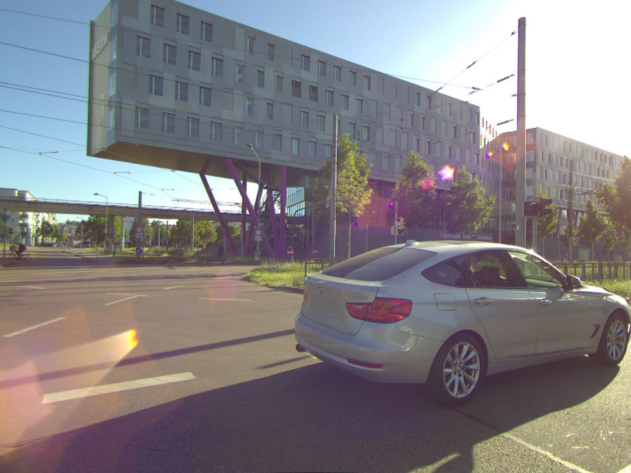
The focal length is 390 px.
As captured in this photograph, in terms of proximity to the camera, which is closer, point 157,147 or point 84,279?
point 84,279

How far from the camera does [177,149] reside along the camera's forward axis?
45.0m

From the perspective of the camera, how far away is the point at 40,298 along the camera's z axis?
926 cm

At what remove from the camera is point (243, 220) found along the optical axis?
63.0m

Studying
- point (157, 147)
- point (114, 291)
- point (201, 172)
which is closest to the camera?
point (114, 291)

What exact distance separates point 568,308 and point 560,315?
22cm

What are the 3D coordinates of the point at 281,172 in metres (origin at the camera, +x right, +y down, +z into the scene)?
(-4.49, -8.11, 51.40)

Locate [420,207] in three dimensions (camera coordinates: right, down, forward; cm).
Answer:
(1256, -332, 4657)

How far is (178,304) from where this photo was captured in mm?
8798

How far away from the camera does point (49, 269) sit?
1791 cm

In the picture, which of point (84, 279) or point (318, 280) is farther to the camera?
point (84, 279)

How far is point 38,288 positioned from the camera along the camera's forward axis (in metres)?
11.0

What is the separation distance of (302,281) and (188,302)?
22.4ft

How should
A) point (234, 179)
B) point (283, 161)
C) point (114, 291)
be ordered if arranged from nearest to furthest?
1. point (114, 291)
2. point (234, 179)
3. point (283, 161)

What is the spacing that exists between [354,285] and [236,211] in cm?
6879

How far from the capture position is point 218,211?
59826 mm

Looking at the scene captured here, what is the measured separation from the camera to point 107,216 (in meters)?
68.9

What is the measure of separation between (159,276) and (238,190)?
3356cm

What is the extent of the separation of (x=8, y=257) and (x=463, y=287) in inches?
1584

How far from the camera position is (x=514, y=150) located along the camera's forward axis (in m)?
13.4

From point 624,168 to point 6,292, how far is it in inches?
1174

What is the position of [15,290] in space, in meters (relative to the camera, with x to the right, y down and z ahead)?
(-8.04, 1.39, 10.45)

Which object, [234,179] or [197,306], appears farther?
[234,179]
